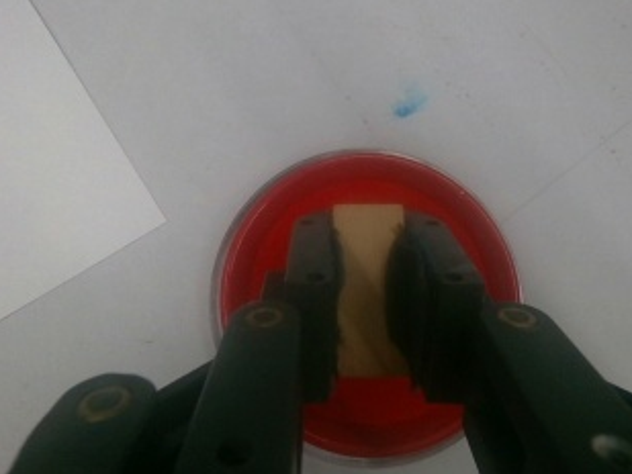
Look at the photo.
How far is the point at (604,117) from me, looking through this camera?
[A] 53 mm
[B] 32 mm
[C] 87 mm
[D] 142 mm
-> D
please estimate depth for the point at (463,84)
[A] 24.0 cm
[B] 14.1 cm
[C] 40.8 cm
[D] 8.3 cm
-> B
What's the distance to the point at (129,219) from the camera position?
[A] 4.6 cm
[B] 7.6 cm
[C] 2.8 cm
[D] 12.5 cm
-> D
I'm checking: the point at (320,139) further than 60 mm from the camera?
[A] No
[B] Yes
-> B
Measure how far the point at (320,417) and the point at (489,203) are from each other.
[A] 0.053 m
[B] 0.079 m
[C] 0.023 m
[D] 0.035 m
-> B
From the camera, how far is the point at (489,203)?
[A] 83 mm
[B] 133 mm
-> B
